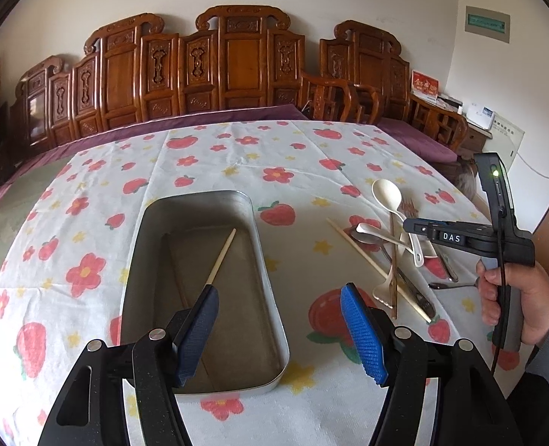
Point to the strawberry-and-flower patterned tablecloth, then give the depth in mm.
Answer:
(212, 160), 437 mm

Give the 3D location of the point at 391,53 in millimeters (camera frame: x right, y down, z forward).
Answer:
(787, -1165, 1115)

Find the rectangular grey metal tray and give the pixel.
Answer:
[262, 274]

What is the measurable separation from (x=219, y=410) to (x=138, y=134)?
109.7 centimetres

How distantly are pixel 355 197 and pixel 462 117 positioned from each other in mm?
1193

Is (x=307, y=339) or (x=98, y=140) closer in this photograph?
(x=307, y=339)

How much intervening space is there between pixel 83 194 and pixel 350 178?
0.528 meters

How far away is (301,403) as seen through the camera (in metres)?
0.147

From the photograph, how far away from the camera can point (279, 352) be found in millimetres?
177

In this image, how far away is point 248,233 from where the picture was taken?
11.22 inches

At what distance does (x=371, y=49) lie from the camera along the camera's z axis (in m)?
1.096

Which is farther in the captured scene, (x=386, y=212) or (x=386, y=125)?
(x=386, y=125)

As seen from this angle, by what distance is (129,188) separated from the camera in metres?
0.361

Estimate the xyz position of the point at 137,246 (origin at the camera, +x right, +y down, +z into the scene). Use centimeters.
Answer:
(-13.3, 2.2, 19.6)

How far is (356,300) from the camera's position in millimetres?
98

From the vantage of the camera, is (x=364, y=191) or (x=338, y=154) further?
(x=338, y=154)

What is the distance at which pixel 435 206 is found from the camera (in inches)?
14.73

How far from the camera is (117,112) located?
0.979 metres

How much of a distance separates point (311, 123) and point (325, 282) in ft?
1.841
